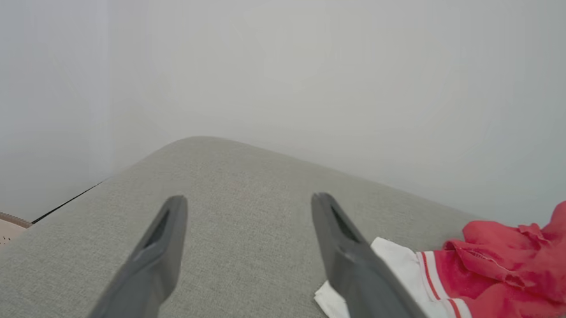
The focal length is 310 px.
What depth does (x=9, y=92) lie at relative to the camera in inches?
21.63

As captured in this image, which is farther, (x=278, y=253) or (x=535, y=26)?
(x=535, y=26)

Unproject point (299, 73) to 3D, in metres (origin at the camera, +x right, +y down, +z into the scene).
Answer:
(0.034, -0.177, 0.654)

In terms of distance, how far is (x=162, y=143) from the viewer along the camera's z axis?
805mm

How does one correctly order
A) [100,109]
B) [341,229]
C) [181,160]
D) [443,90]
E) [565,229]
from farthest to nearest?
[100,109] > [443,90] > [181,160] > [565,229] > [341,229]

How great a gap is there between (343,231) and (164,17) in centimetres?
73.2

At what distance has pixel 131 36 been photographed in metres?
0.711

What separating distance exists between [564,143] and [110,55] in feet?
3.254

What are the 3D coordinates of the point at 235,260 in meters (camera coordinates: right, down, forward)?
(-0.047, 0.099, 0.305)

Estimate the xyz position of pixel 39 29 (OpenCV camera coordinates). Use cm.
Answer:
(-48.3, -25.9, 56.7)

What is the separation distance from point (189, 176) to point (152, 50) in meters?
0.437

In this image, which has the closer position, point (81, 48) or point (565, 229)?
point (565, 229)

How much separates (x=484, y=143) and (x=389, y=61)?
0.245m

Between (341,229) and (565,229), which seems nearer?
(341,229)

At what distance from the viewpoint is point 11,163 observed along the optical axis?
59.8 centimetres

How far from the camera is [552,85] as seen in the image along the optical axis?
0.576m

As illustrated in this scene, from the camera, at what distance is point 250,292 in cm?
27.8

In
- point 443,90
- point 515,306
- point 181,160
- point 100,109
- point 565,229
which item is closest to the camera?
point 515,306

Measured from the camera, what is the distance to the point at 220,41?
66.5 cm

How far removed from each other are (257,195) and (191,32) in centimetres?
44.8

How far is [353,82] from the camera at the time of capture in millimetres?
639

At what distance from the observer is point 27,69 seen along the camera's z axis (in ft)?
1.866

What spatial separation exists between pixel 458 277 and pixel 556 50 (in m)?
0.474
